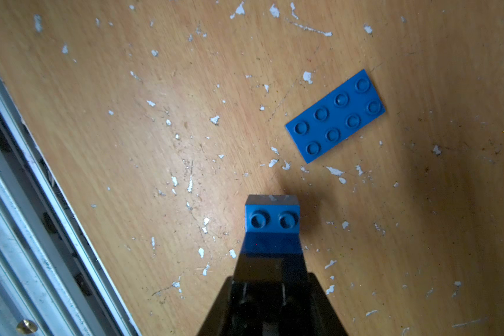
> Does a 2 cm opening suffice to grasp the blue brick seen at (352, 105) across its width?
No.
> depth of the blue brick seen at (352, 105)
Around 13.9 cm.
